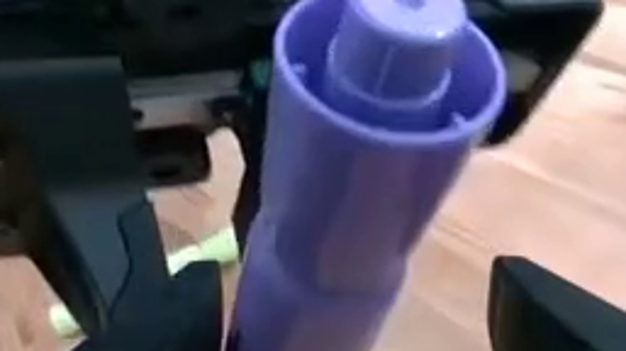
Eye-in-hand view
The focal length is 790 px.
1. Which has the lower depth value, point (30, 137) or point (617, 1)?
point (30, 137)
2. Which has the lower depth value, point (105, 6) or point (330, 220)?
point (330, 220)
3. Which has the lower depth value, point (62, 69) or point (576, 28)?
point (62, 69)
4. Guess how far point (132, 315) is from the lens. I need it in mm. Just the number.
87
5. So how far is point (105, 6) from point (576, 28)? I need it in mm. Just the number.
98
